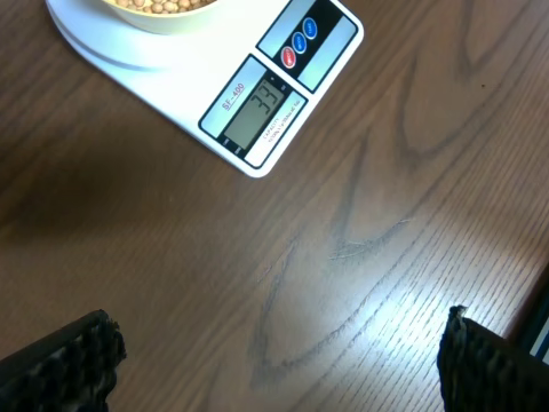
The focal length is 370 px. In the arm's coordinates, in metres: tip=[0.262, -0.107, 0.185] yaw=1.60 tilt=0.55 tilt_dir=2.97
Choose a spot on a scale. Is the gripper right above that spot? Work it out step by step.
Scale: at (237, 78)
Where the gripper would land: (252, 269)
Error right in the image ~ -0.014 m
Error up in the image ~ 0.140 m
Image right, in the arm's axes = (cos(yaw), sin(yaw)) = (cos(1.60), sin(1.60)) = (-0.029, 1.000)
Image up, in the arm's axes = (-sin(yaw), cos(yaw)) = (-1.000, -0.029)
Move = error right * image right + error up * image up = -0.014 * (-0.029, 1.000) + 0.140 * (-1.000, -0.029) = (-0.140, -0.018) m
Goal = tip + move = (0.262, -0.107) + (-0.140, -0.018) = (0.122, -0.125) m
Length of the move = sqrt((-0.140)**2 + (-0.018)**2) = 0.141 m
Lined up (within 0.02 m)? 0.141 >= 0.02, so no
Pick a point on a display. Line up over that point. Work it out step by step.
Display: at (267, 96)
Where the gripper would land: (252, 269)
Error right in the image ~ 0.009 m
Error up in the image ~ 0.129 m
Image right, in the arm's axes = (cos(yaw), sin(yaw)) = (cos(1.60), sin(1.60)) = (-0.029, 1.000)
Image up, in the arm's axes = (-sin(yaw), cos(yaw)) = (-1.000, -0.029)
Move = error right * image right + error up * image up = 0.009 * (-0.029, 1.000) + 0.129 * (-1.000, -0.029) = (-0.129, 0.005) m
Goal = tip + move = (0.262, -0.107) + (-0.129, 0.005) = (0.133, -0.102) m
Length of the move = sqrt((-0.129)**2 + 0.005**2) = 0.129 m
Already lined up (within 0.02 m)? 0.129 >= 0.02, so no
